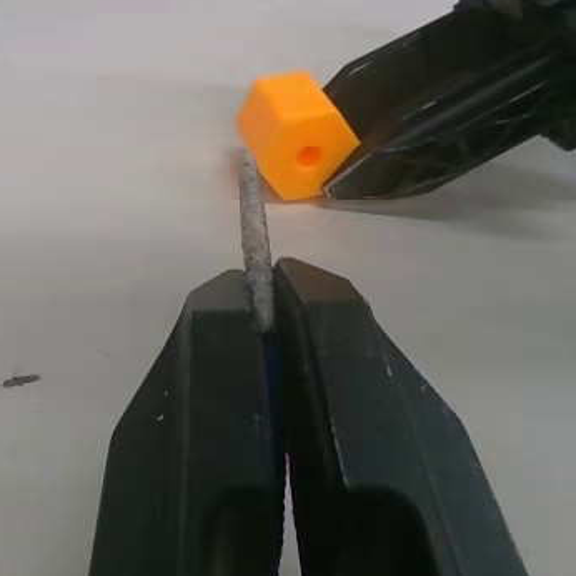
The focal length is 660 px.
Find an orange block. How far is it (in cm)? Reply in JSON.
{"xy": [297, 135], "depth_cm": 18.7}
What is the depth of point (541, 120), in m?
0.18
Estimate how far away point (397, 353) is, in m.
0.07
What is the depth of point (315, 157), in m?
0.20
